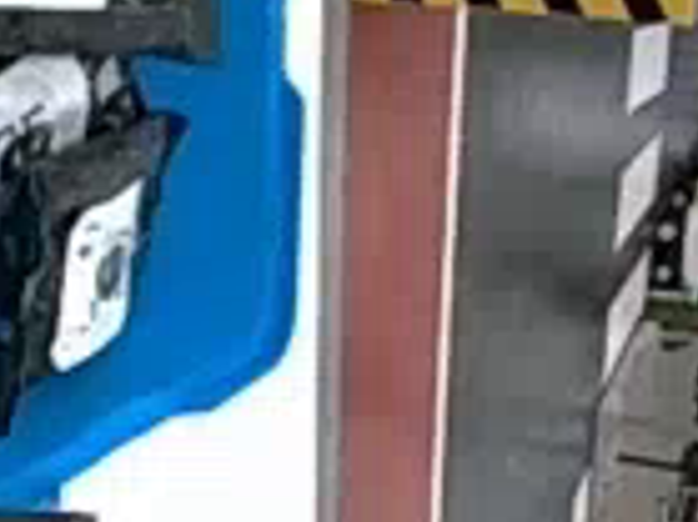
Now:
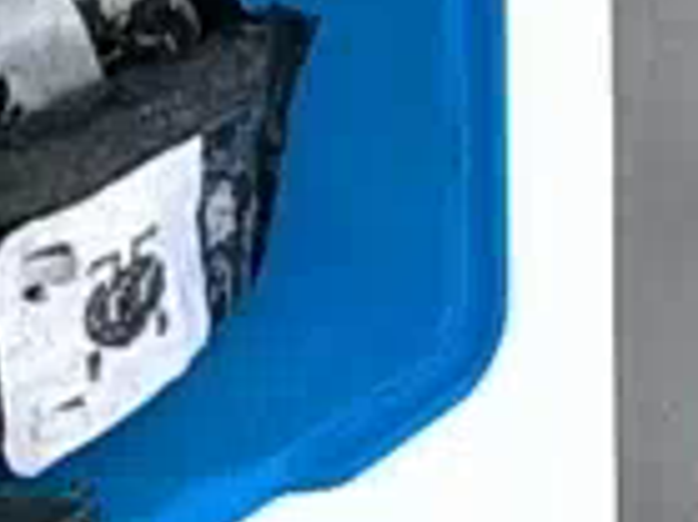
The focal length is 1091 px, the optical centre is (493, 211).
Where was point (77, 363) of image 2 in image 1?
[88, 304]
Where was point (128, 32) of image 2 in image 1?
[103, 112]
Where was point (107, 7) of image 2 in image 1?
[100, 94]
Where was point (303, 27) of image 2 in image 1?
[181, 122]
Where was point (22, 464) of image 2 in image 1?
[58, 359]
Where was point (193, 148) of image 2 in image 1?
[138, 186]
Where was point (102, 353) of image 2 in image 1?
[97, 302]
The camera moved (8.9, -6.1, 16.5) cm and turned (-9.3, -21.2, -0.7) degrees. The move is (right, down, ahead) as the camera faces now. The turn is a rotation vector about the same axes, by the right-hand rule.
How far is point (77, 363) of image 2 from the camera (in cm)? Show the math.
In image 1: (88, 304)
Lens distortion: small
Corrected for the turn = (88, 304) rotated by (9.3, 21.2, 0.7) degrees = (510, 122)
Parallax in x = 510 - 77 = 433 px
Pixels from centre = 510 - 493 = 17 px
Depth = (focal length * move right - pixels from centre * move ahead) / parallax = (1091 * 8.9 - 17 * 16.5) / 433 = (9709.9 - 280.5) / 433 = 9429.4 / 433 = 21.8 cm
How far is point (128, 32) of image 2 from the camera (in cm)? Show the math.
In image 1: (103, 112)
Lens distortion: small
Corrected for the turn = (103, 112) rotated by (9.3, 21.2, 0.7) degrees = (521, -64)
Parallax in x = 521 - 128 = 393 px
Pixels from centre = 521 - 493 = 28 px
Depth = (focal length * move right - pixels from centre * move ahead) / parallax = (1091 * 8.9 - 28 * 16.5) / 393 = (9709.9 - 462) / 393 = 9247.9 / 393 = 23.5 cm
